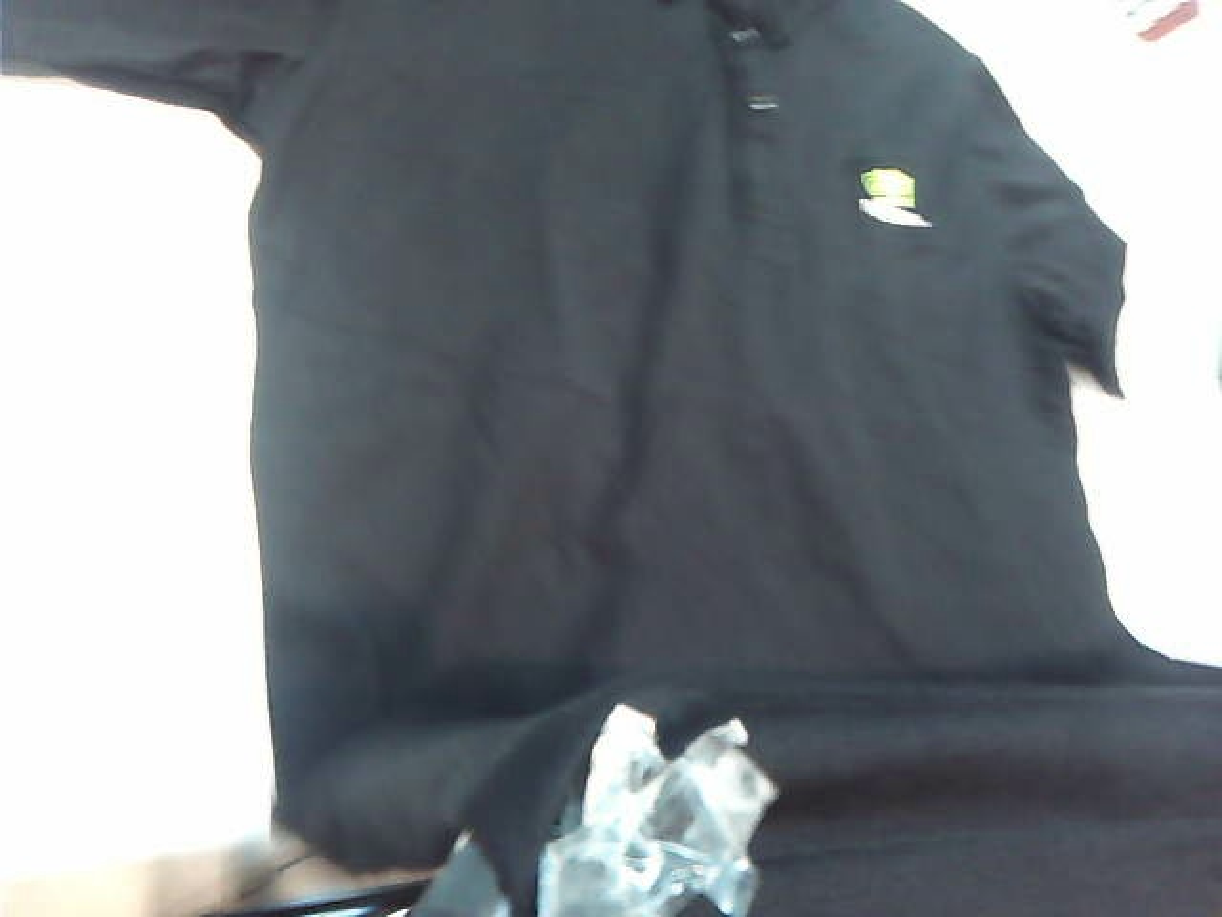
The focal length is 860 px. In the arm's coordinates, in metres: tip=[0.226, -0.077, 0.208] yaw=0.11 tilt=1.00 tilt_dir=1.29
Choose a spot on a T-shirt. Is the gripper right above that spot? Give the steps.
T-shirt: pixel (673, 316)
Going straight down, the gripper lands at: (237, 807)
Offset right in the picture: about 0.132 m
Offset up in the picture: about 0.197 m
Picture right, in the arm's axes = (cos(yaw), sin(yaw)) = (cos(0.11), sin(0.11)) = (0.994, 0.110)
Picture up, in the arm's axes = (-sin(yaw), cos(yaw)) = (-0.110, 0.994)
Move = offset right * picture right + offset up * picture up = 0.132 * (0.994, 0.110) + 0.197 * (-0.110, 0.994) = (0.110, 0.210) m
Target = tip + move = (0.226, -0.077) + (0.110, 0.210) = (0.336, 0.133) m
Length of the move = sqrt(0.110^2 + 0.210^2) = 0.237 m
Lined up (within 0.02 m)? 0.237 >= 0.02, so no
